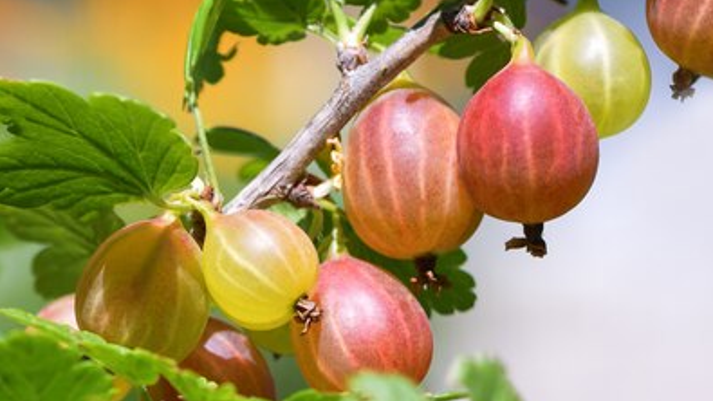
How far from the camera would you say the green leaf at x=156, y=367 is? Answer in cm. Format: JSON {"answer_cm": 25.3}
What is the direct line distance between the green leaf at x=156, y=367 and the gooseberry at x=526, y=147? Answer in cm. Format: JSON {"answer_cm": 5.5}
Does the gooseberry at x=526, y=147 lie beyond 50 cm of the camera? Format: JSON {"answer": false}
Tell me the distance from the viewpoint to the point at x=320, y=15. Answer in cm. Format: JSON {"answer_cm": 31.3}
